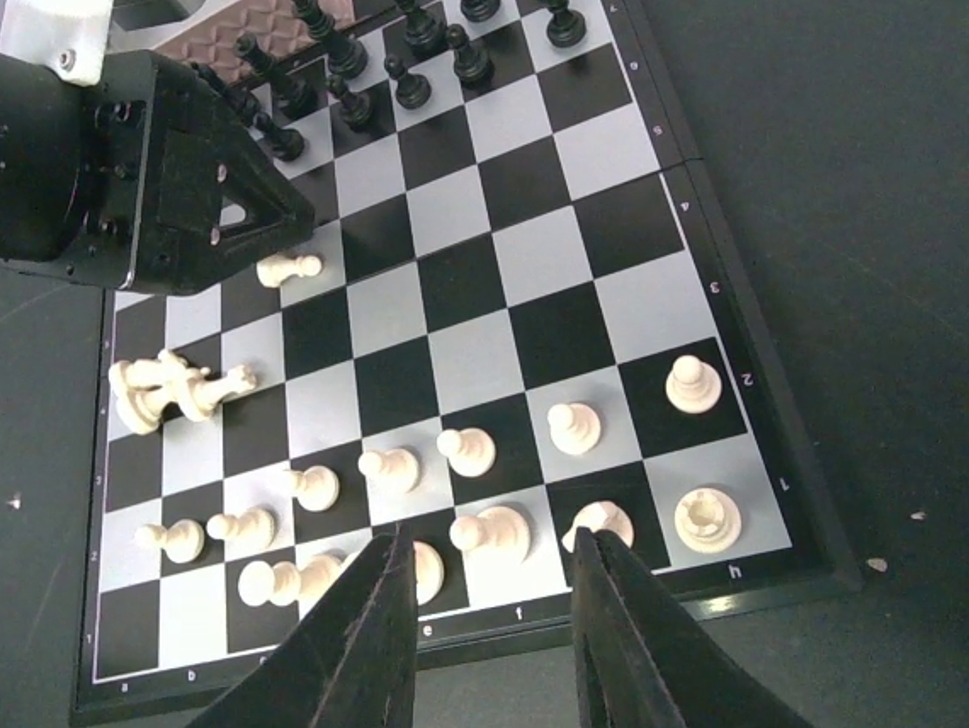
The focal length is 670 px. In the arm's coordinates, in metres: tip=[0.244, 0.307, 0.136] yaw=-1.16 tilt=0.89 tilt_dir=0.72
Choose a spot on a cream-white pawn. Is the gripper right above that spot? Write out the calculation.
Cream-white pawn: at (468, 449)
Spot straight below the gripper: (627, 586)
Offset right in the image: about -0.044 m
Offset up in the image: about 0.040 m
Image right, in the arm's axes = (cos(yaw), sin(yaw)) = (cos(-1.16), sin(-1.16)) = (0.399, -0.917)
Image up, in the arm's axes = (-sin(yaw), cos(yaw)) = (0.917, 0.399)
Move = offset right * image right + offset up * image up = -0.044 * (0.399, -0.917) + 0.040 * (0.917, 0.399) = (0.019, 0.056) m
Goal = tip + move = (0.244, 0.307) + (0.019, 0.056) = (0.263, 0.363) m
Distance to move = sqrt(0.019^2 + 0.056^2) = 0.059 m
Lined up (within 0.02 m)? 0.059 >= 0.02, so no
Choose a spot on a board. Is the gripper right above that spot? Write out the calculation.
Board: at (524, 245)
Spot straight below the gripper: (627, 586)
Offset right in the image: about -0.027 m
Offset up in the image: about 0.115 m
Image right, in the arm's axes = (cos(yaw), sin(yaw)) = (cos(-1.16), sin(-1.16)) = (0.399, -0.917)
Image up, in the arm's axes = (-sin(yaw), cos(yaw)) = (0.917, 0.399)
Move = offset right * image right + offset up * image up = -0.027 * (0.399, -0.917) + 0.115 * (0.917, 0.399) = (0.095, 0.071) m
Goal = tip + move = (0.244, 0.307) + (0.095, 0.071) = (0.339, 0.378) m
Distance to move = sqrt(0.095^2 + 0.071^2) = 0.119 m
Lined up (within 0.02 m)? 0.119 >= 0.02, so no
